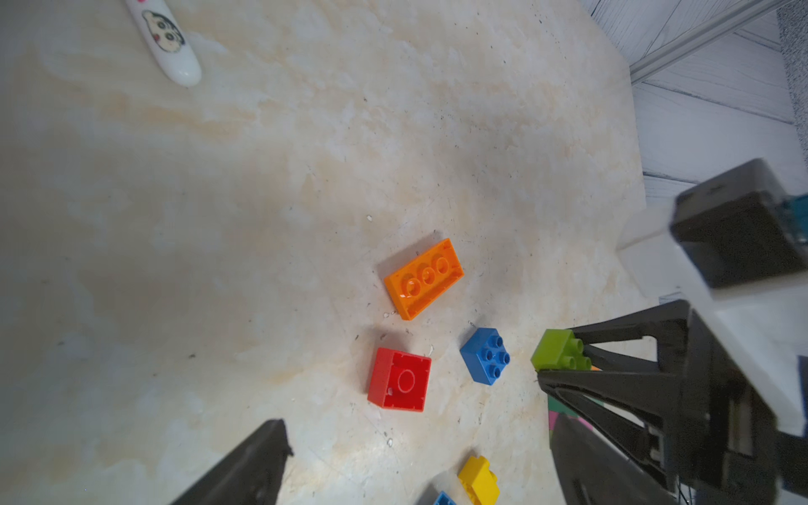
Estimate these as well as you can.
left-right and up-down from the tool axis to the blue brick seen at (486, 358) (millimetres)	right by 56, down by 70
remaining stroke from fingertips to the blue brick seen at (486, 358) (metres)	0.103
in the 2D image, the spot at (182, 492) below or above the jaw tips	below
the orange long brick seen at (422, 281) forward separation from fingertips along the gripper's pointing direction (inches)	4.5
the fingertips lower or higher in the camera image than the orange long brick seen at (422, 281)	lower
